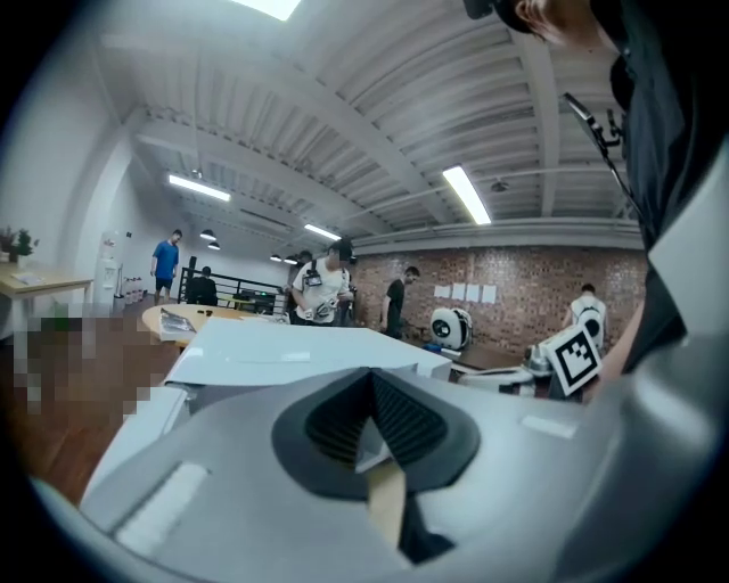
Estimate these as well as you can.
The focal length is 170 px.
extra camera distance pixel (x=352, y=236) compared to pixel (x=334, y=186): 2.1 m
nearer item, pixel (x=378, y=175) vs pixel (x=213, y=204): Pixel (x=378, y=175)
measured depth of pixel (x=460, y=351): 1.3 m
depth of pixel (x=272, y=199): 3.3 m
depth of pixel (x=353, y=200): 3.1 m
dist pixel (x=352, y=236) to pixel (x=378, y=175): 2.5 m
